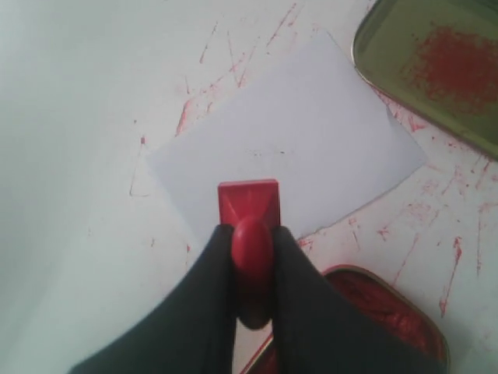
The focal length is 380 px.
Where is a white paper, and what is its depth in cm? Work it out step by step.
Pixel: (312, 132)
Edges: (235, 98), (327, 226)
Span in pixels = sqrt((327 - 235)^2 + (226 - 98)^2) = 158 px
Real span ≈ 10.3 cm
Depth = focal length * real span / span in pixels = 380 * 10.3 / 158 = 24.8 cm
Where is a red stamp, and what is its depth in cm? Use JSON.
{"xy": [249, 206], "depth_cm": 11.5}
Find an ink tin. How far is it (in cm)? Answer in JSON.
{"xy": [389, 303], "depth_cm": 21.8}
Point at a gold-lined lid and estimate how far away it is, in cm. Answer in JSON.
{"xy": [435, 70], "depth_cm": 23.9}
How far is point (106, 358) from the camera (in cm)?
6.2
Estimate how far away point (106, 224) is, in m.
0.261
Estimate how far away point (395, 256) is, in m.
0.230
